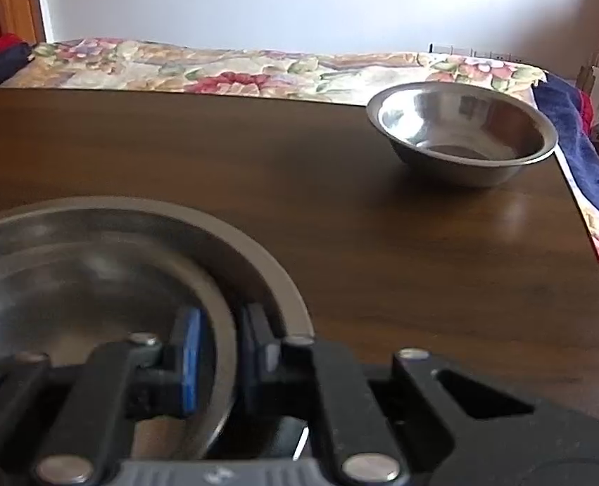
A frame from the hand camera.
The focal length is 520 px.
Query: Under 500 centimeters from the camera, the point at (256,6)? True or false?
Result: True.
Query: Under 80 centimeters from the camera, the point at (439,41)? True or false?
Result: False.
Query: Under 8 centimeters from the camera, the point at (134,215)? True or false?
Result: False.
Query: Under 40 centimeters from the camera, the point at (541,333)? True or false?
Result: True.
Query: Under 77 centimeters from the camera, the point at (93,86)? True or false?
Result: False.
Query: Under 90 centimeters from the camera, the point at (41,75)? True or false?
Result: False.
